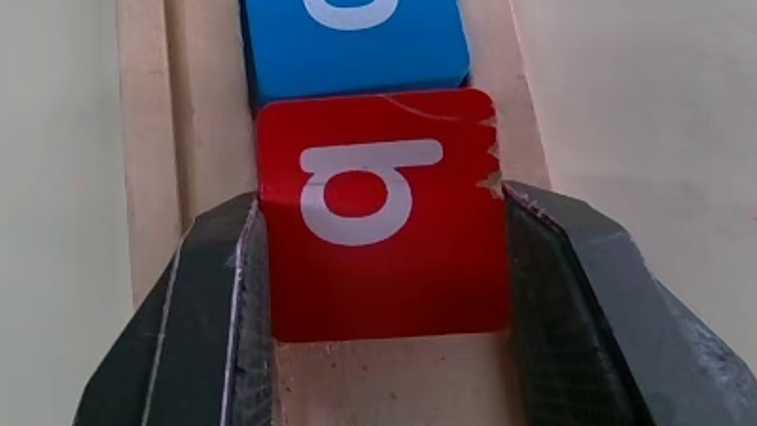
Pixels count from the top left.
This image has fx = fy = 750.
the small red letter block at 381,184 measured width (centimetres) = 2.9
